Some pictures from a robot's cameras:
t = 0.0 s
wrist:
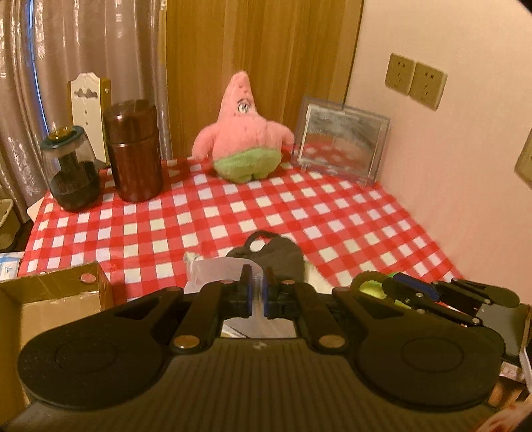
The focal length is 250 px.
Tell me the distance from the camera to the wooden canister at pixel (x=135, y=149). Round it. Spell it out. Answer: forty-one centimetres
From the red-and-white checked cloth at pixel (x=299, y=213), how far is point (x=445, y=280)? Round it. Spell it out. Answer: thirty-four centimetres
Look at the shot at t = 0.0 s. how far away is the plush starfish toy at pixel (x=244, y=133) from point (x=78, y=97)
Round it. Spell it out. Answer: ninety-five centimetres
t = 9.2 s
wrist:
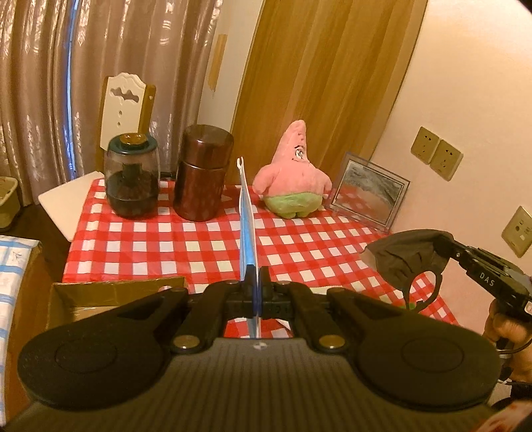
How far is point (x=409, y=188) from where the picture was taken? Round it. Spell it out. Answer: sixty-six centimetres
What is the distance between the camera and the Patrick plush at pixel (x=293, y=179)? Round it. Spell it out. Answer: fifty-eight centimetres
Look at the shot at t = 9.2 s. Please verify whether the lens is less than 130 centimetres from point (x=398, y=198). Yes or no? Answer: yes
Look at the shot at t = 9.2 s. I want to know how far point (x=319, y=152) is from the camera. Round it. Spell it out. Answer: seventy-three centimetres
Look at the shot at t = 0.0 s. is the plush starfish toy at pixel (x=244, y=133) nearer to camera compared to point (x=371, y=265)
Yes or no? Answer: no
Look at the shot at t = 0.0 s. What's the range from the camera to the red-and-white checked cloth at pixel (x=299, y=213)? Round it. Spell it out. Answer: forty-nine centimetres
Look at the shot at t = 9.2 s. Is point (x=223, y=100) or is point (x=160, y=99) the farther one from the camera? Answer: point (x=160, y=99)
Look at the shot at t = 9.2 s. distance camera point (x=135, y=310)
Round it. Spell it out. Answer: seven centimetres
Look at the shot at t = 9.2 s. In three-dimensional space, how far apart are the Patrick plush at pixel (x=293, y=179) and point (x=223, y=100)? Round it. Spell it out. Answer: thirty-six centimetres
